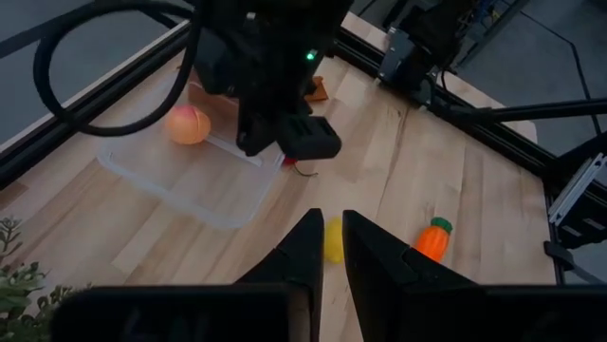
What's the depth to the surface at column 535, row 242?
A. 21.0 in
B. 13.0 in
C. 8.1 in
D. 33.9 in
A
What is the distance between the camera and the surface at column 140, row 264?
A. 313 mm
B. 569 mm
A
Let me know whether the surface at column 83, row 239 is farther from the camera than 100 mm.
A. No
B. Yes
B
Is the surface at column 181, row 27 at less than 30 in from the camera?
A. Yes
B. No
A
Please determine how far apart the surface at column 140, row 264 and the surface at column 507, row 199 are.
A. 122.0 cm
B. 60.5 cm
B
